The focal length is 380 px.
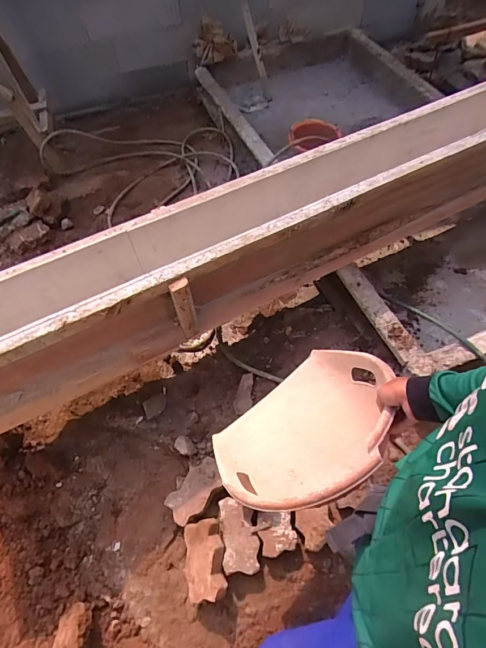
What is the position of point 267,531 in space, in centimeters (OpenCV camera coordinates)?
(7.6, 65.3, 120.0)

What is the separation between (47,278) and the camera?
1.19 meters

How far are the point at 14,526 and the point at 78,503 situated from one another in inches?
8.29

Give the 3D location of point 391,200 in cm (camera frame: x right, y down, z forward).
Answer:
(54.2, -45.1, 139.2)

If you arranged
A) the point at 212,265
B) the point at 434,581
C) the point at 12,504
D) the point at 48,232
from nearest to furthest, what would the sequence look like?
the point at 434,581, the point at 212,265, the point at 12,504, the point at 48,232

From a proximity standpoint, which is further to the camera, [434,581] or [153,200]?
[153,200]

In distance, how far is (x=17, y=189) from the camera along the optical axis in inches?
84.74

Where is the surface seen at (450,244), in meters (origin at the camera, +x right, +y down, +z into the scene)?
(1.014, -0.390, 1.863)

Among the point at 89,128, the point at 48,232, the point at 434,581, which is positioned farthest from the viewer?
the point at 89,128

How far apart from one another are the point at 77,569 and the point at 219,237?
49.25 inches

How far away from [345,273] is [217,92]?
1.35m

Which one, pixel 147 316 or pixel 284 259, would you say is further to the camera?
pixel 284 259

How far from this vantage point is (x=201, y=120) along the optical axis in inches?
92.38

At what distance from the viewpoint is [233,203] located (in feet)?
4.37

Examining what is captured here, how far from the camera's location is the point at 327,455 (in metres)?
0.84

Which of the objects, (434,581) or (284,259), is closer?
(434,581)

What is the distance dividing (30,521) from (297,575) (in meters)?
0.93

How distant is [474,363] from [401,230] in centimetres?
61.1

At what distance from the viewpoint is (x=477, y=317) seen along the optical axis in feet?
5.07

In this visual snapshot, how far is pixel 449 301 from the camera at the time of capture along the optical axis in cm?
161.9

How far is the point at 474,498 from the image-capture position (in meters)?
0.24

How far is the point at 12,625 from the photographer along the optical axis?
1.17 m

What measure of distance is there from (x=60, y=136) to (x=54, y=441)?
1.64 meters
